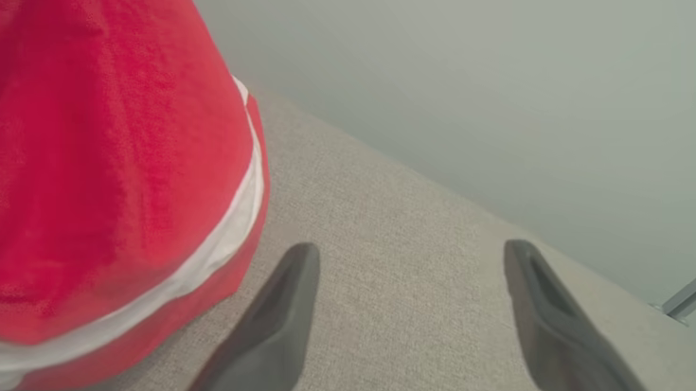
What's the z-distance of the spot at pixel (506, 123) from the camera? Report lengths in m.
0.669 m
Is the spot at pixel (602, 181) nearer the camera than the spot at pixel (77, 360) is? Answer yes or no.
No
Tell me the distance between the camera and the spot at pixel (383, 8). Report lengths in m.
0.626 m
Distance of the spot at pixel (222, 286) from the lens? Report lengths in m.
0.214 m
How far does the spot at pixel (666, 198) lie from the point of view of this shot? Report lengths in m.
0.675 m
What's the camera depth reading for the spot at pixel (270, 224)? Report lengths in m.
0.284 m
